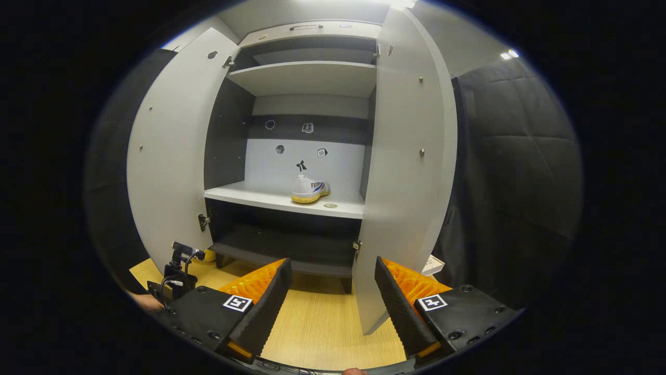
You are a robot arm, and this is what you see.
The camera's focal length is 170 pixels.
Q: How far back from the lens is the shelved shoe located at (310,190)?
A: Close to 43.0 cm.
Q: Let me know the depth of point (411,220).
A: I'd estimate 16.1 cm.
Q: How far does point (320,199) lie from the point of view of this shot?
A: Somewhere near 49.7 cm.
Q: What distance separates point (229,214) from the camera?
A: Its depth is about 52.8 cm.
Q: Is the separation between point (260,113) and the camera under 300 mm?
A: no
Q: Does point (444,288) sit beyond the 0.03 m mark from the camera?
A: yes
